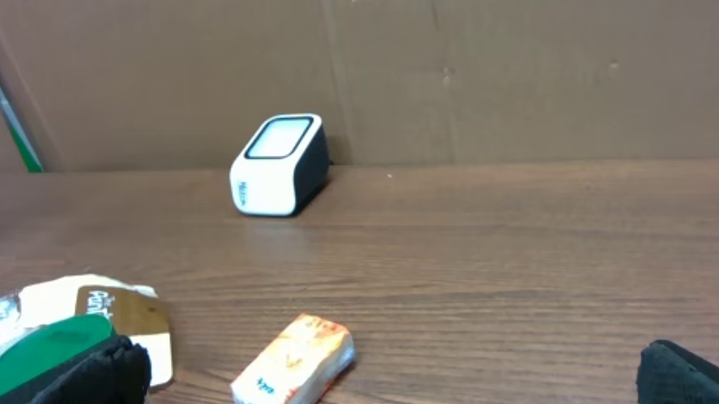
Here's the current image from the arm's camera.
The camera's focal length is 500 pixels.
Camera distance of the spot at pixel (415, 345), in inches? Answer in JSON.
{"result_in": 14.5}
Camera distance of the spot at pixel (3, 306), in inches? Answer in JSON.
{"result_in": 16.8}
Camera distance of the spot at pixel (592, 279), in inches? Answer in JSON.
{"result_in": 15.4}
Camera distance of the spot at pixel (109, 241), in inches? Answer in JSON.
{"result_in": 25.3}
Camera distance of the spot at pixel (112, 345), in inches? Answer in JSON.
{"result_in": 3.7}
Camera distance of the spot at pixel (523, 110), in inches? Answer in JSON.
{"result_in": 23.1}
